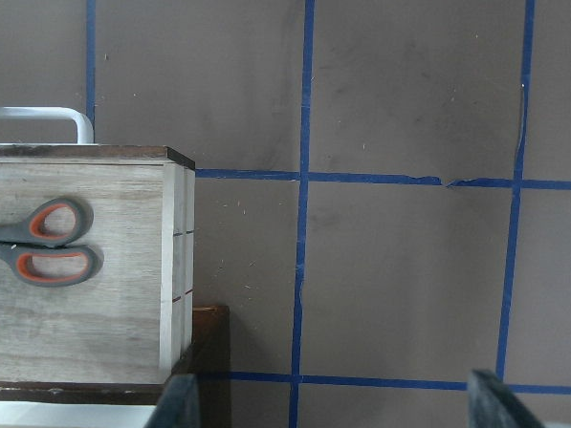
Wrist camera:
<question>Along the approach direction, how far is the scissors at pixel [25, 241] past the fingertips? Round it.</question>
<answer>The scissors at pixel [25, 241]: 23 cm.</answer>
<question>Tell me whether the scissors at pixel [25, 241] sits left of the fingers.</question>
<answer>yes</answer>
